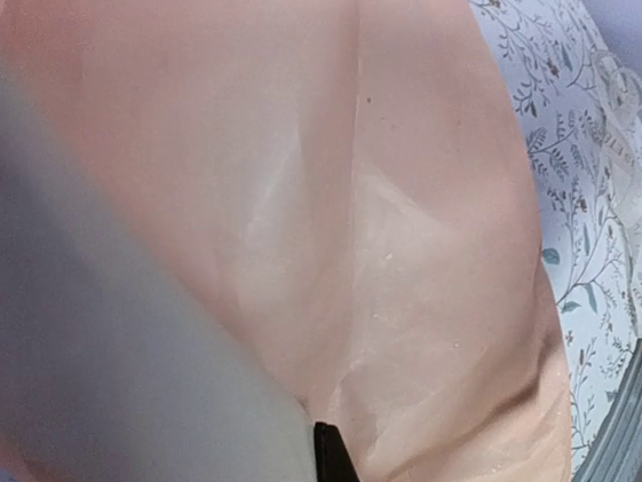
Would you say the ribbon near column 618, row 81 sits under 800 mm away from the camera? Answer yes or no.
yes
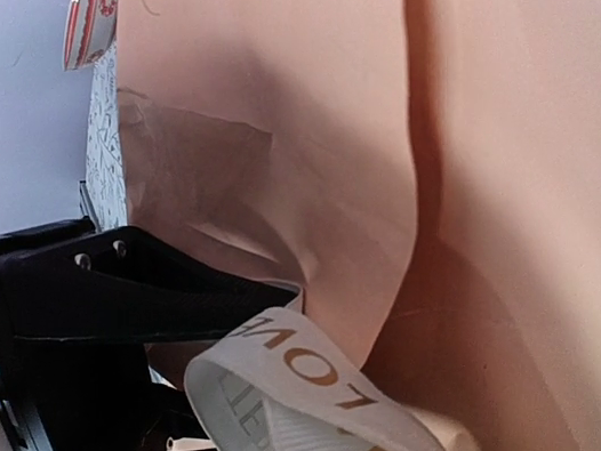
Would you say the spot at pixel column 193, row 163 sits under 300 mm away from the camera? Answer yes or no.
yes
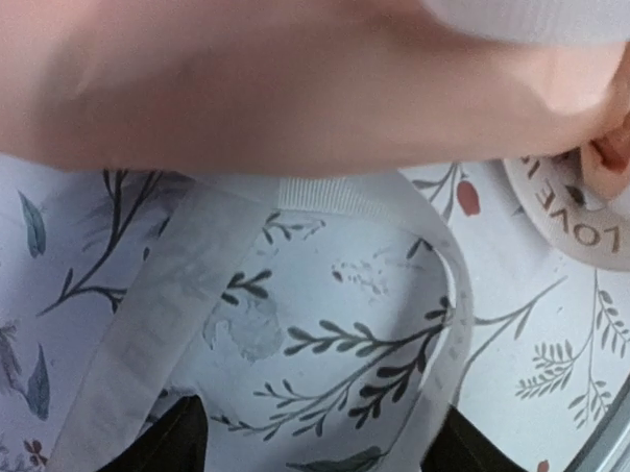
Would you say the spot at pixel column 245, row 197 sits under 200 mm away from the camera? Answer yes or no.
yes
